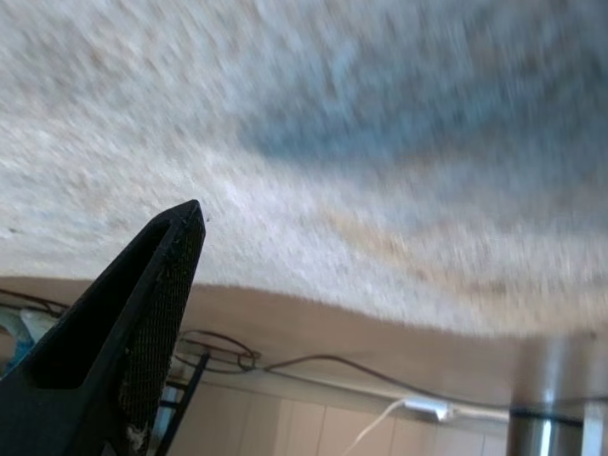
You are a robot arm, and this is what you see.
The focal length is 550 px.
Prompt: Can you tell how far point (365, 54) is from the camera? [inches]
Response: 4.3 inches

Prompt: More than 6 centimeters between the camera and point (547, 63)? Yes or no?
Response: yes

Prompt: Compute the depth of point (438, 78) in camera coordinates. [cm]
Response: 11.1 centimeters

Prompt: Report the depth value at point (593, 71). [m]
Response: 0.099 meters

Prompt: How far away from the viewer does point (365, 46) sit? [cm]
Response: 10.6 centimeters

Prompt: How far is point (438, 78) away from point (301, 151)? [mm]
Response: 47 millimeters

